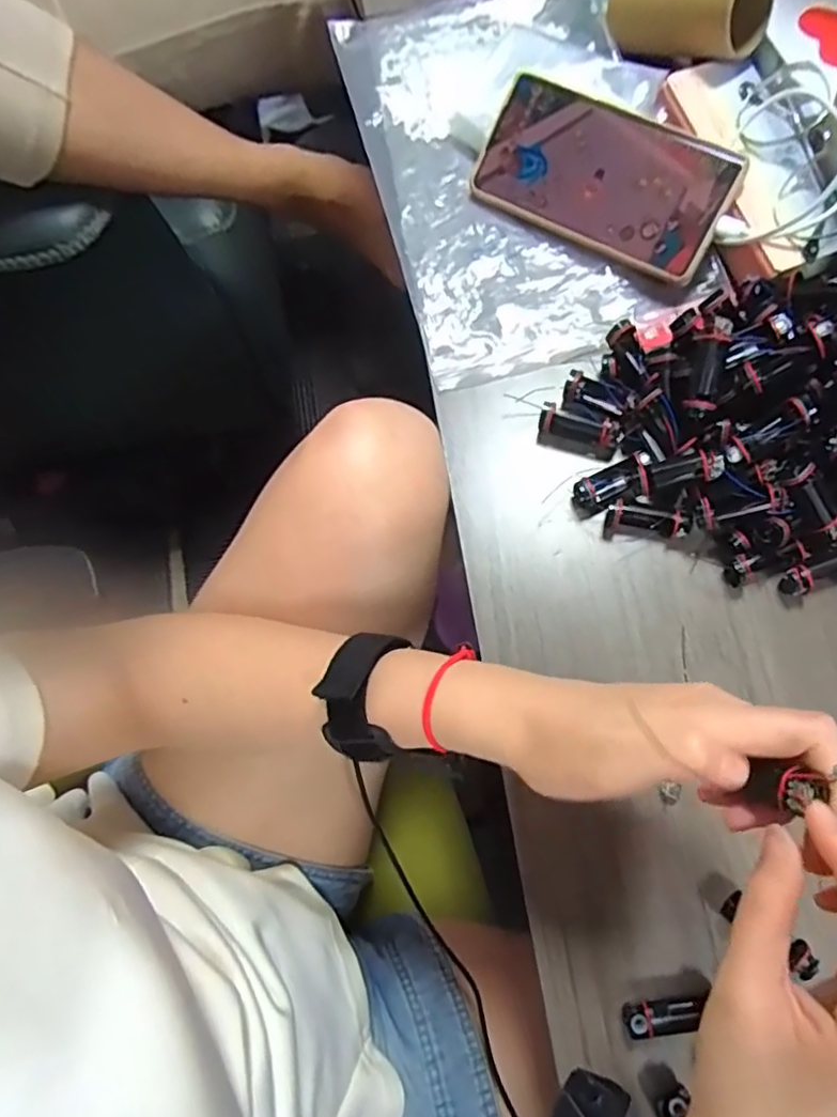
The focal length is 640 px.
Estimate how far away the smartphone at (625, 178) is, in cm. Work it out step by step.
Edges: (492, 127), (715, 226)
True span across the view ≈ 15.4 cm
Span in the image = √((715 - 492)² + (226 - 127)²) = 244 px
Depth = focal length × true span / span in the image = 640 × 15.4 / 244 = 40.4 cm
